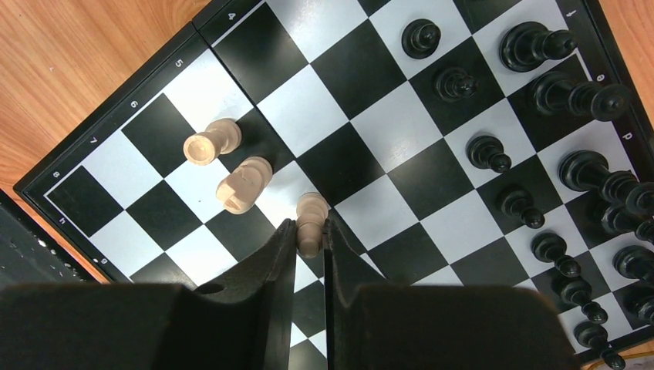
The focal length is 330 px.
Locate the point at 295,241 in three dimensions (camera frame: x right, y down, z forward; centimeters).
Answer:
(-1.0, 2.2, 12.3)

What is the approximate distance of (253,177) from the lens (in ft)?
0.476

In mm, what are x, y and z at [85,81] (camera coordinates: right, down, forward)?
(-126, -54, 174)

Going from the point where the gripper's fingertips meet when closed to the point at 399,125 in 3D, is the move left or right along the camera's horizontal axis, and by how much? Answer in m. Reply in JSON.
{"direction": "right", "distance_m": 0.041}

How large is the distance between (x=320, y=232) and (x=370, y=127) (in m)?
0.055

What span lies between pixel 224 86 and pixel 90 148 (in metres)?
0.080

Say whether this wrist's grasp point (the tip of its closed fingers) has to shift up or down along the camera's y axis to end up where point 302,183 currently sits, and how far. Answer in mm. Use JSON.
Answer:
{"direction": "up", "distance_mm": 19}

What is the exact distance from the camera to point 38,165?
0.577 feet

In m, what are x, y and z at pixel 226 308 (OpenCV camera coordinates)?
(-0.013, 0.016, 0.043)

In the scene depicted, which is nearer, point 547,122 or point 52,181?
point 547,122

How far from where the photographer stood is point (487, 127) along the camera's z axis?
0.498 feet

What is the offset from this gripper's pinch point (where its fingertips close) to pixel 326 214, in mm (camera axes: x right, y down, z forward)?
(7, -4, 14)

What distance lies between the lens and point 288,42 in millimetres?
146

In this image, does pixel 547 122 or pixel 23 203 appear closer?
pixel 547 122

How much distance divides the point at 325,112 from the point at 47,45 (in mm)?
149

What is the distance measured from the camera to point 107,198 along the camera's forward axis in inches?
7.04

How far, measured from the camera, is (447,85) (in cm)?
13.9

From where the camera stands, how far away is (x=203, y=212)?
177mm

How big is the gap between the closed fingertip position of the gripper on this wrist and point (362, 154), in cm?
4.3

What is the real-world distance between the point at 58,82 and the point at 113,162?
0.054 metres

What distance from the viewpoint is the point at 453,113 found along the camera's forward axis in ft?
0.494

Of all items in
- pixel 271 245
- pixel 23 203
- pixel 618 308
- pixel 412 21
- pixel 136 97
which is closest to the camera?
pixel 271 245

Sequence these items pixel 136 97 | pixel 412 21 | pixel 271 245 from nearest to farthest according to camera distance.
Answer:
pixel 271 245, pixel 412 21, pixel 136 97

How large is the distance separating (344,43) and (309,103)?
30 millimetres

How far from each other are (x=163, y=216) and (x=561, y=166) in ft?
0.665

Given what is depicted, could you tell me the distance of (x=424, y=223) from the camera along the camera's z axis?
170 millimetres

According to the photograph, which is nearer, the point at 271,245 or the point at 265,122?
the point at 271,245
